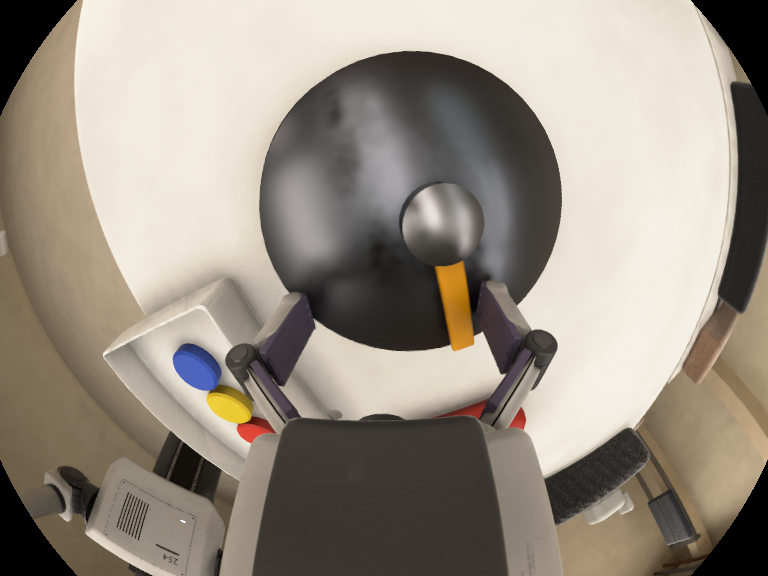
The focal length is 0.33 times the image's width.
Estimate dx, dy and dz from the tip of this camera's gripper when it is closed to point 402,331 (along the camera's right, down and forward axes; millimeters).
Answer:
(7, 16, 4)

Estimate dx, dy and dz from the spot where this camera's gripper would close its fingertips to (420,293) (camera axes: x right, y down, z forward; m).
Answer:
(0.015, -0.005, -0.010)

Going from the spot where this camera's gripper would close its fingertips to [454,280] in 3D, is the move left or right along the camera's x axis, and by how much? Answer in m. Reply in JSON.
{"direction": "right", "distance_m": 0.030}

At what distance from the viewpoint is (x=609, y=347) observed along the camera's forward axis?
29.2cm

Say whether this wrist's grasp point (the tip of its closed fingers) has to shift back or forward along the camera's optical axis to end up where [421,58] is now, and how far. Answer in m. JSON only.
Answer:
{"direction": "back", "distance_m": 0.055}

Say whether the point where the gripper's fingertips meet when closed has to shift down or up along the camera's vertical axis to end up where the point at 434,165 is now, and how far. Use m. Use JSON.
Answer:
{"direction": "up", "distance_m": 0.060}

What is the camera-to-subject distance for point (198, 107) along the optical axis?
0.120 meters

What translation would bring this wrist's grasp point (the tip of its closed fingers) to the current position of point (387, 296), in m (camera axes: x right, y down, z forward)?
(-0.002, -0.004, -0.010)

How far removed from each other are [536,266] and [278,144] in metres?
0.153

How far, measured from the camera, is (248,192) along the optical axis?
158 mm

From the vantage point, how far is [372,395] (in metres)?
0.264

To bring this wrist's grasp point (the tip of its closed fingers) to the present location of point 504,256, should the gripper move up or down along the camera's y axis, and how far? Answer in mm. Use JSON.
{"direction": "up", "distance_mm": 25}

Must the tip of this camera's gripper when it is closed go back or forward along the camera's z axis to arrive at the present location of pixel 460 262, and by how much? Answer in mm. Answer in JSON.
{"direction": "back", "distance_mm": 22}

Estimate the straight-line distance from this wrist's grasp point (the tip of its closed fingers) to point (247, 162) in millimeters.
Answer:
142

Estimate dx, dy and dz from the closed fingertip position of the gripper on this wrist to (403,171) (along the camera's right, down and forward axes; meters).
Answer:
(0.005, -0.057, -0.038)

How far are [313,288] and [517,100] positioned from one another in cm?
14.5

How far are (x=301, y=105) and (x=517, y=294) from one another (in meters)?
0.155

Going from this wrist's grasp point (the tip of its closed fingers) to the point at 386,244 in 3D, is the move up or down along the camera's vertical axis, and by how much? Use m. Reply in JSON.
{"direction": "up", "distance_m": 0.028}

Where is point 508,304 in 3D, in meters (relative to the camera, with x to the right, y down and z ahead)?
(0.057, 0.008, 0.107)

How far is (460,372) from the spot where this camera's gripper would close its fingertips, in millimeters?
171
